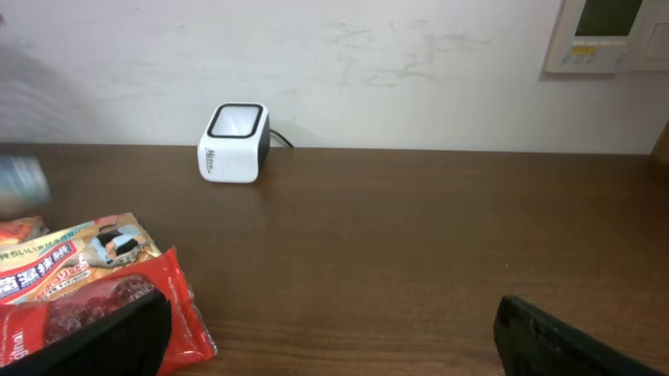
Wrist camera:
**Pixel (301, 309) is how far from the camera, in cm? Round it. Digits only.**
31

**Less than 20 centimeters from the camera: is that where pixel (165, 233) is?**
no

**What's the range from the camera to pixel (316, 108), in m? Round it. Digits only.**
0.61

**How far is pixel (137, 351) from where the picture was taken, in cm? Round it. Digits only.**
8

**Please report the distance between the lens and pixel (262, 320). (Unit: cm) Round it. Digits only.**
29

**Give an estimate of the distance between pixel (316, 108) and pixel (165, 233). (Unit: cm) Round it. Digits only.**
33

